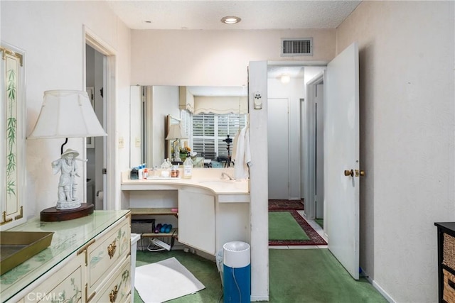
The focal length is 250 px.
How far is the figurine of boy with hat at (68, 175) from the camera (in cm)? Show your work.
Endpoints: (66, 149), (67, 209)
Physical size ≈ 32.8 cm
Size in pixels = √((67 - 66)² + (209 - 149)²) = 60 px
Depth = focal length · physical size / size in pixels = 250 · 32.8 / 60 = 136.7 cm
